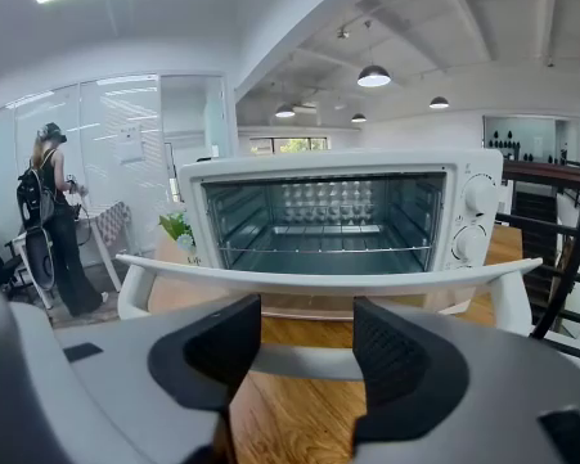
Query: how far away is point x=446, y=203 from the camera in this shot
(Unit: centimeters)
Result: 19 cm
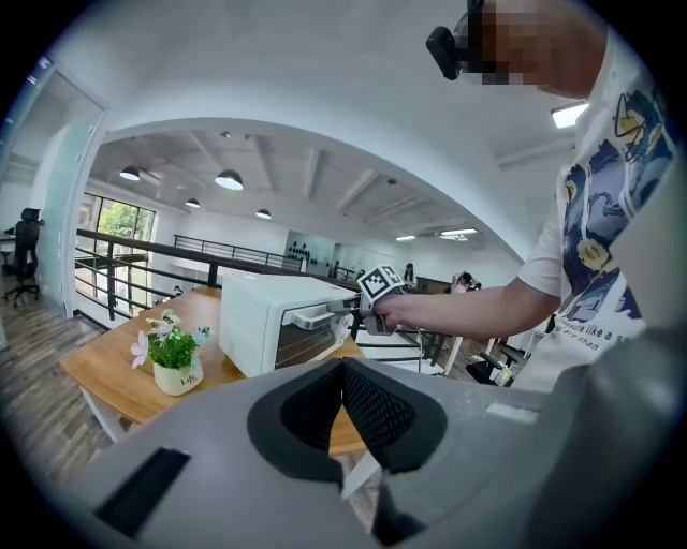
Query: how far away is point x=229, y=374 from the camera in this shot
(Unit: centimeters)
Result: 38 cm
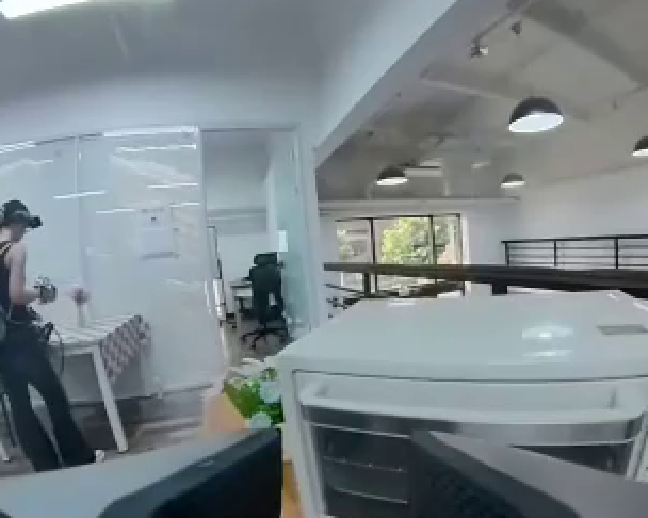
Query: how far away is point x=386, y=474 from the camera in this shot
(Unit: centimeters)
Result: 31 cm
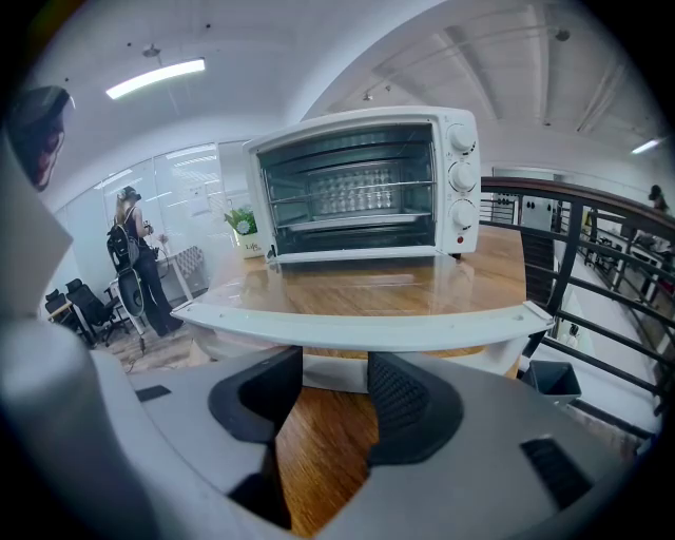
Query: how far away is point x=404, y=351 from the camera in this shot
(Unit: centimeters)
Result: 8 cm
